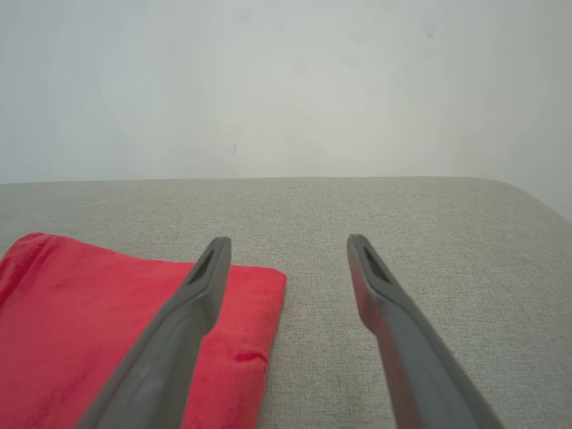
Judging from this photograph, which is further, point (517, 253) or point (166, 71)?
point (166, 71)

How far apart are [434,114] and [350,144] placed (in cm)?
17.6

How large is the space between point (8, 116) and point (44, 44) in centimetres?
18.9

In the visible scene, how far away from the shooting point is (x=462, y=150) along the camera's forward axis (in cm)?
62.0

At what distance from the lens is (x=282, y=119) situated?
0.62 metres

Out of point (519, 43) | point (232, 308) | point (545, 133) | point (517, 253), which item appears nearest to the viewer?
point (232, 308)

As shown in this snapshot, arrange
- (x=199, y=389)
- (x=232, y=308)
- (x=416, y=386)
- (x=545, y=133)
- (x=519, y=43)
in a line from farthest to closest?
(x=545, y=133), (x=519, y=43), (x=232, y=308), (x=199, y=389), (x=416, y=386)

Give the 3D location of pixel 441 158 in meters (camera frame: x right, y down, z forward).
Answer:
(0.337, -0.121, 0.631)

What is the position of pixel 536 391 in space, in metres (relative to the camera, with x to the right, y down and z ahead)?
(0.157, 0.111, 0.164)

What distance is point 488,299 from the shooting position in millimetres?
228

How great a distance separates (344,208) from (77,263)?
0.28 metres

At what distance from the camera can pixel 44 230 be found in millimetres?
347

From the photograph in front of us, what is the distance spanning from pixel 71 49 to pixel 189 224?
507 mm

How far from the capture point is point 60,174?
0.71 meters

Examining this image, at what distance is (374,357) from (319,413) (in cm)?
5.2

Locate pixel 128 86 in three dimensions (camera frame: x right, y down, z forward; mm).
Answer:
(-313, -254, 614)

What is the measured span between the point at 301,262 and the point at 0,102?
2.537 ft

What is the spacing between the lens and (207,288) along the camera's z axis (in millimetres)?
88

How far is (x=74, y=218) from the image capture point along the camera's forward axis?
372 mm

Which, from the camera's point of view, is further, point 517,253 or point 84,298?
point 517,253

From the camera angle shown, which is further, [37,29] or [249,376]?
[37,29]

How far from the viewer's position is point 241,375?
17.8 centimetres

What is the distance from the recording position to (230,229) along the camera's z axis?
331 mm
